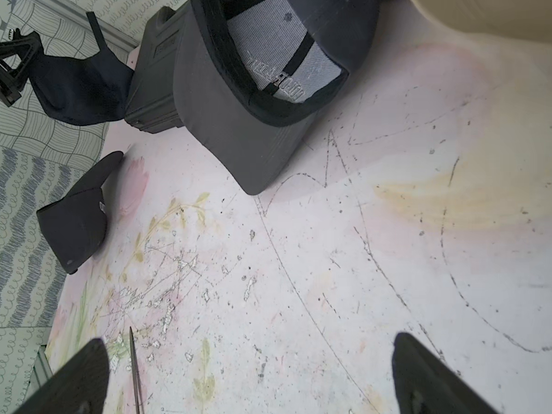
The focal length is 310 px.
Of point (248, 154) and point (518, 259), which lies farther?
point (248, 154)

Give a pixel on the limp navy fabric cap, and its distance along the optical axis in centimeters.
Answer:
(79, 90), 47.3 centimeters

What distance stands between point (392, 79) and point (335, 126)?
5.6 cm

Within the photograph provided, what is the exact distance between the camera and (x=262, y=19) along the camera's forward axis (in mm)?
322

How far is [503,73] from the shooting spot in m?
0.204

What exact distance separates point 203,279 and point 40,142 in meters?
0.594

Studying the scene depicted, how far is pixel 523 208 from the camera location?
0.187 m

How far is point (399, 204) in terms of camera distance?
9.07 inches

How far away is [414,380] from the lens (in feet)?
0.300

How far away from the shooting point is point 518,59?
7.86 inches

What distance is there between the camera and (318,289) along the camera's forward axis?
25.9 cm

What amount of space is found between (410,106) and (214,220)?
0.233 meters

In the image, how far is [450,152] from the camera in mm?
215

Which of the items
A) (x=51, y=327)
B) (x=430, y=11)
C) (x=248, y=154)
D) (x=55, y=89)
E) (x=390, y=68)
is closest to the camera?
(x=430, y=11)

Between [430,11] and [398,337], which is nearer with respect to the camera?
[398,337]

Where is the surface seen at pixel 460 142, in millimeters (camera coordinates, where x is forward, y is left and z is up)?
(213, -119, 40)

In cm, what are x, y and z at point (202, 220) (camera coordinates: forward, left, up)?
(38.2, 9.4, -1.4)

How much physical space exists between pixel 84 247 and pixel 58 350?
0.267m
